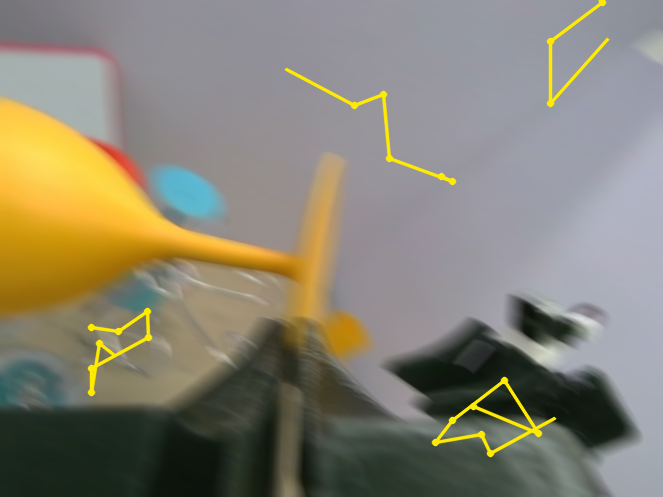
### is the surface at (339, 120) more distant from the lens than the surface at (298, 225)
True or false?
false

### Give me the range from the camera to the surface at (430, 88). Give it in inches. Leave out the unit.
35.1

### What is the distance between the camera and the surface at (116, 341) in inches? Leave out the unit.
26.9

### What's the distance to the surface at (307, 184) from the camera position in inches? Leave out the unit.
39.3

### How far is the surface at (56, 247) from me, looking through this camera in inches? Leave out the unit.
5.0

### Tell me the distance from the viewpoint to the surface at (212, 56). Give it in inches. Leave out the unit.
28.3

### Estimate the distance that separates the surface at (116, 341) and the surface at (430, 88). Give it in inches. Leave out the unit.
29.0

